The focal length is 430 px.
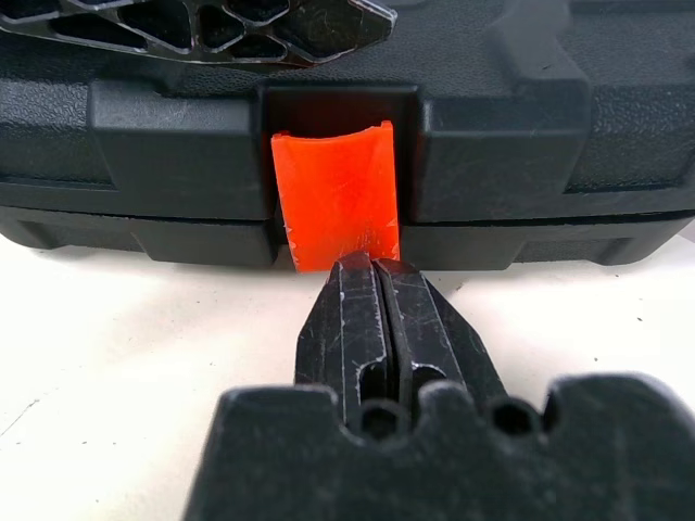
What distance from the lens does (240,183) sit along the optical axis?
9.7 centimetres

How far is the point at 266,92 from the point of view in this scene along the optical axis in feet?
0.29

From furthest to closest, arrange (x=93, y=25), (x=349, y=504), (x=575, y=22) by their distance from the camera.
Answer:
(x=575, y=22) > (x=93, y=25) > (x=349, y=504)

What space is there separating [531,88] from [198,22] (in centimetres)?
6.7

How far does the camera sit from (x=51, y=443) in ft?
0.34

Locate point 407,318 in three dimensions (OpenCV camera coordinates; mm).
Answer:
(11, 11, 74)

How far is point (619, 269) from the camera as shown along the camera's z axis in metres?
0.14

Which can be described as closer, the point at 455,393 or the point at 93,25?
the point at 455,393

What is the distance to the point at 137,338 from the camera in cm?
12.0

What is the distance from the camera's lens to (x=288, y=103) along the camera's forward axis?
0.299ft

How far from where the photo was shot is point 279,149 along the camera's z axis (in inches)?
3.55

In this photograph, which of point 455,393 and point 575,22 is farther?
point 575,22

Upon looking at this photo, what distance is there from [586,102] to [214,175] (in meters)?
0.08

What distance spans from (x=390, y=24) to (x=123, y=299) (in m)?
0.10

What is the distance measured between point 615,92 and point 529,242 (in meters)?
0.04

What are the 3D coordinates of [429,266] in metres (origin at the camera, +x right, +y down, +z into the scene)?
(0.025, 0.003, 0.123)

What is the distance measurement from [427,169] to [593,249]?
66 mm

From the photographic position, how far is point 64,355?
0.384 feet

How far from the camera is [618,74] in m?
0.09

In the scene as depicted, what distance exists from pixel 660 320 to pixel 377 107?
105 millimetres

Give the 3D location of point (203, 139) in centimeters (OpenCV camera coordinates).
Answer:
(-2.9, -2.4, 8.9)

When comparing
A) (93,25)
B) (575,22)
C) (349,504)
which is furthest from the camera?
(575,22)

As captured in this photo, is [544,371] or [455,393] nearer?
[455,393]
